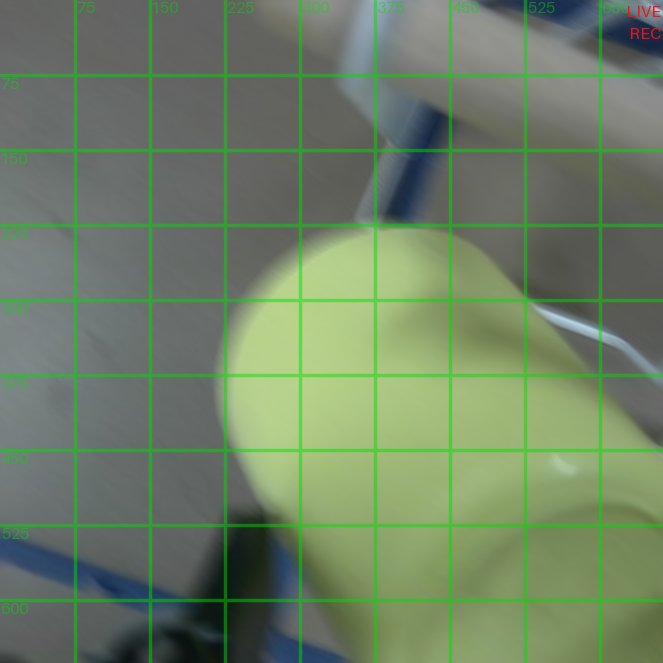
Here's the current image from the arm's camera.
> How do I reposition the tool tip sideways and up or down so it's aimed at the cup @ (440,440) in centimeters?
0.7 to the left, 3.5 up
